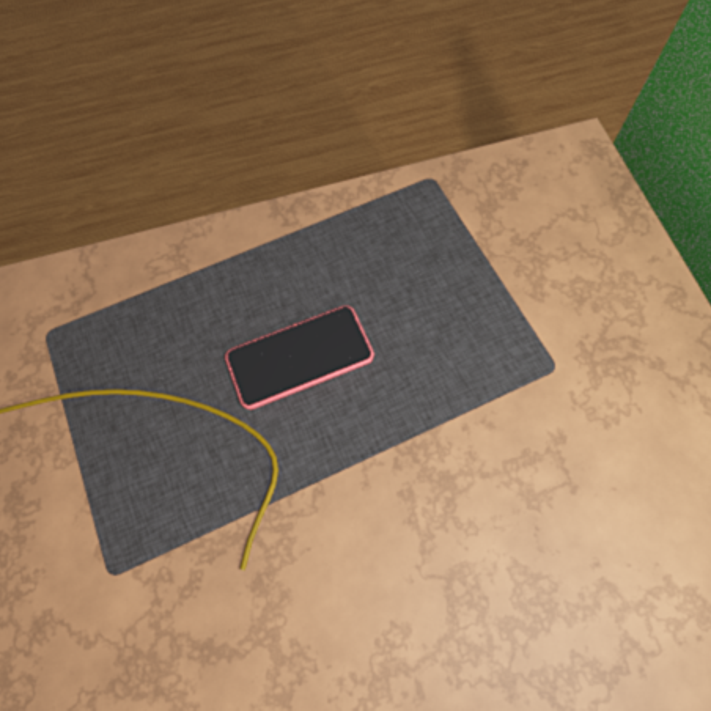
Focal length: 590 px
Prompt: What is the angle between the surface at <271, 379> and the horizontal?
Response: 0°

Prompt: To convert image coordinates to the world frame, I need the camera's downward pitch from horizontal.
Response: 68°

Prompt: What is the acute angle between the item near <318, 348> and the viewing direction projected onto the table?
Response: 71°

